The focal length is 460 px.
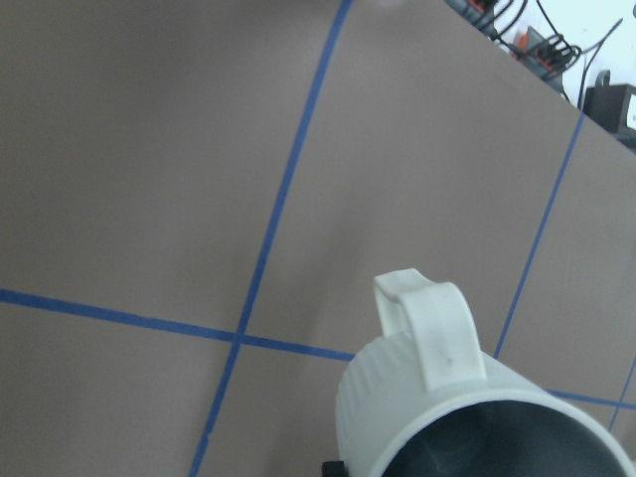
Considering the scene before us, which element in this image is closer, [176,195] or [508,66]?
[176,195]

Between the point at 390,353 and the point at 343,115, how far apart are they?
0.312 metres

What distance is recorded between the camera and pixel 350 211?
0.504 meters

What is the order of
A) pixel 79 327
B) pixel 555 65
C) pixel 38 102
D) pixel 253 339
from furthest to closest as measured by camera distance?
pixel 555 65
pixel 253 339
pixel 79 327
pixel 38 102

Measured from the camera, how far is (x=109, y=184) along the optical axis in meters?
0.387

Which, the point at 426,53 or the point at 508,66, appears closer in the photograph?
the point at 426,53

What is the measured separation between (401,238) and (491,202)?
0.149 m

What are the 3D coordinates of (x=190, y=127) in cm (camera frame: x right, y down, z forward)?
(-11.4, -10.1, 41.0)

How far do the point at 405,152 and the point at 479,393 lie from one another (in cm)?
37.5

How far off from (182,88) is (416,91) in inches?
10.22

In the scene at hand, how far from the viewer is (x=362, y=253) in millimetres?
521

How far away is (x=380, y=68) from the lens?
0.490 m

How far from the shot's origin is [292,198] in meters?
0.469

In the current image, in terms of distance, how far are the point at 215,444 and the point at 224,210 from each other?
0.239m

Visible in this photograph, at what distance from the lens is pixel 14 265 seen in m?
0.363

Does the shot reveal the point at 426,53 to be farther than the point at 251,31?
Yes

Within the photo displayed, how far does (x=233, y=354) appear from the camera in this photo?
46.4cm

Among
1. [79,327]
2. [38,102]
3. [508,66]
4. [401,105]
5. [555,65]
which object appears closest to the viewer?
[38,102]

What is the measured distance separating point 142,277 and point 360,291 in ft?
0.775

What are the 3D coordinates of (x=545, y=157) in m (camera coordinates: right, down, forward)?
(0.315, -0.116, 0.641)

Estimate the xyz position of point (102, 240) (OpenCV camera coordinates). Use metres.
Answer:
(-0.182, 0.000, 0.391)

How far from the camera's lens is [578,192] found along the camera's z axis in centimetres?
69.1

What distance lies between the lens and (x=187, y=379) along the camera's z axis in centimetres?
44.6
